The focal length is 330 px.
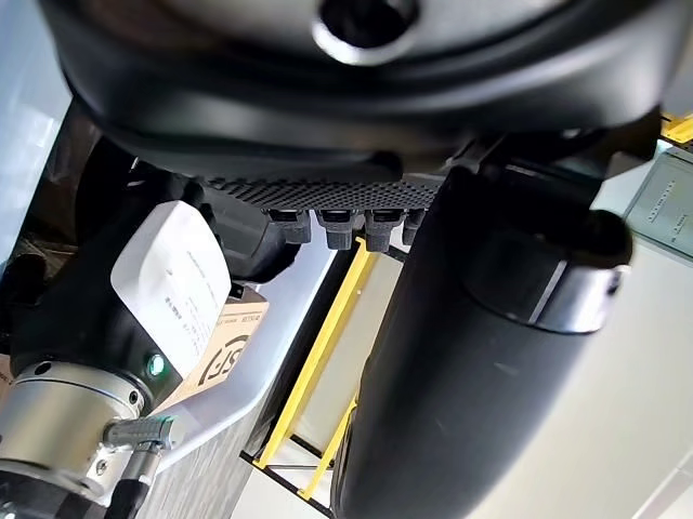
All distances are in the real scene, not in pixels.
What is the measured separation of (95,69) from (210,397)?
1.513 feet

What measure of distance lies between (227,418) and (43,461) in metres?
0.327

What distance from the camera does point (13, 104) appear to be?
0.095 meters

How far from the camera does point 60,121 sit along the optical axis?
107 millimetres

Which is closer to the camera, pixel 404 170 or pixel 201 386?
pixel 404 170

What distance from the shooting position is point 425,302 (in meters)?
0.060

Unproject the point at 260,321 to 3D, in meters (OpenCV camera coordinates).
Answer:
(-0.141, 0.069, 0.453)

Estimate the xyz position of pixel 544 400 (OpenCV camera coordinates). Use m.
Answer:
(0.034, 0.024, 0.061)

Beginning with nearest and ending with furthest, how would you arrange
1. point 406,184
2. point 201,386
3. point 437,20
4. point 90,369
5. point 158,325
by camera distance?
point 437,20, point 406,184, point 90,369, point 158,325, point 201,386

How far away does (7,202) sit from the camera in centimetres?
10.3

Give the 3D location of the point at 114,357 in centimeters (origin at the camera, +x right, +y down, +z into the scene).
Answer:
(-12.4, 4.3, 16.4)

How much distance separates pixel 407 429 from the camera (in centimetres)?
6.9

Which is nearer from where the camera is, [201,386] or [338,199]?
[338,199]

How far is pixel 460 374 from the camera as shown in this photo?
2.36 inches

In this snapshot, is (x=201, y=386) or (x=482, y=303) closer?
(x=482, y=303)

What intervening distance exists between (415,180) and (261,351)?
450 millimetres

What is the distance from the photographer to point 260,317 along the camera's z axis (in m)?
0.442

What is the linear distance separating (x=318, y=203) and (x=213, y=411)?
411mm

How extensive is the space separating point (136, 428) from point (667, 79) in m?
0.209

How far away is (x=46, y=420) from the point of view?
140 millimetres

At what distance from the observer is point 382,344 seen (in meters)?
0.073

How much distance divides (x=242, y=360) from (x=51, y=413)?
1.142 feet

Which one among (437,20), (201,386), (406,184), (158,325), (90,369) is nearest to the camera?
(437,20)
